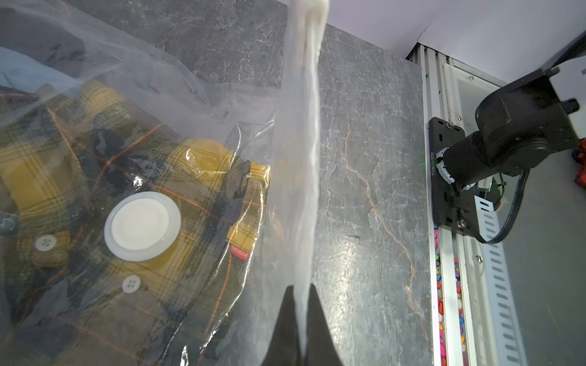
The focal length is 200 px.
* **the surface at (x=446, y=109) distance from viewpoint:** 41.2 cm
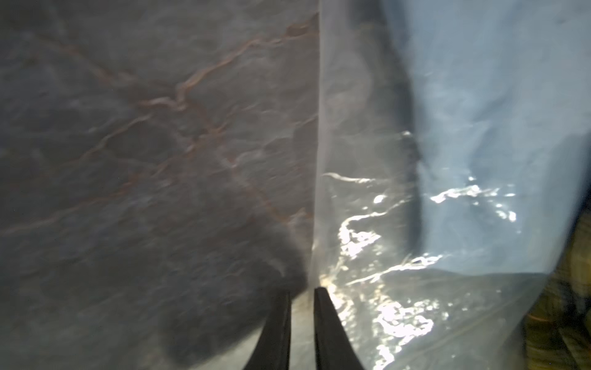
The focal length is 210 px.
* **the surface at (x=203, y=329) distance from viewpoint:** 8.7 cm
